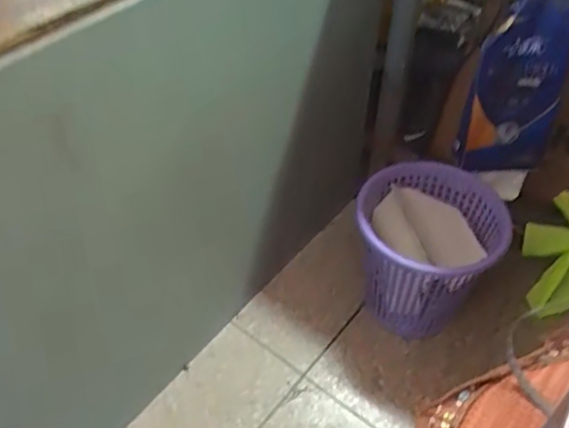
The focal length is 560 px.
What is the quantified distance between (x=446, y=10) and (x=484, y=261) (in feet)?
3.708

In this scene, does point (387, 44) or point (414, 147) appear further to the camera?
point (414, 147)

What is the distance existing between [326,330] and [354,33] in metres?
0.635

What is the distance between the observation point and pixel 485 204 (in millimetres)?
1160

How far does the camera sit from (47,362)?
0.696 metres

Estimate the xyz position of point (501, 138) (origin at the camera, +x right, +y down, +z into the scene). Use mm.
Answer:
(430, -150, 1106)

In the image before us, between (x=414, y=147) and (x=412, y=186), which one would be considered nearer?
(x=412, y=186)

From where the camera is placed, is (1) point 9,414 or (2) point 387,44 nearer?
(1) point 9,414

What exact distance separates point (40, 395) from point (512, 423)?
56.1 cm

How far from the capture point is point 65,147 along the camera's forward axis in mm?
757

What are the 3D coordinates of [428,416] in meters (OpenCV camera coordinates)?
(0.120, 0.168, 0.465)

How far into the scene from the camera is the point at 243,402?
1.136 metres

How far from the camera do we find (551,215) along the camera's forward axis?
1.288 meters

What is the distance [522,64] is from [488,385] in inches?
28.04

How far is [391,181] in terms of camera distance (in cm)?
115.2

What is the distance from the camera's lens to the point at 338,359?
3.923ft

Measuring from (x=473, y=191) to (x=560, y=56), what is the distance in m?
0.307

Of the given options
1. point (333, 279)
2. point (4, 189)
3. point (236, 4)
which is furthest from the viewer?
point (333, 279)

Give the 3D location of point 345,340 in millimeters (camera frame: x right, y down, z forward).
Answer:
(133, 276, 1219)

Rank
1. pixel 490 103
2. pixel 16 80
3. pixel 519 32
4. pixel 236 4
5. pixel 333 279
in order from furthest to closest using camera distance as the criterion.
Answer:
1. pixel 333 279
2. pixel 490 103
3. pixel 519 32
4. pixel 236 4
5. pixel 16 80

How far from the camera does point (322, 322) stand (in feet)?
4.134

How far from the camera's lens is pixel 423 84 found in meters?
1.430

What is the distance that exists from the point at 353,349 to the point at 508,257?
0.407 metres
